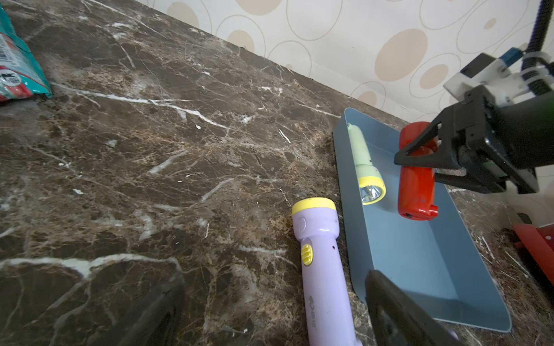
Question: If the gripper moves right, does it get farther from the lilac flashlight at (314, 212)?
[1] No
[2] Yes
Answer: [1]

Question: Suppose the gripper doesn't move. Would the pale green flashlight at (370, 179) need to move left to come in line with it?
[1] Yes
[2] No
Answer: [1]

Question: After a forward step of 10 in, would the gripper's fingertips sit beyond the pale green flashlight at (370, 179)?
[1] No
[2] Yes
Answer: [2]

